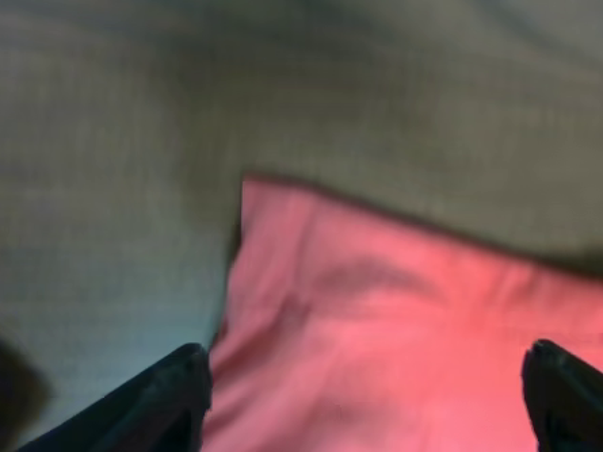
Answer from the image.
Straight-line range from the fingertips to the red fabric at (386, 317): twelve centimetres.
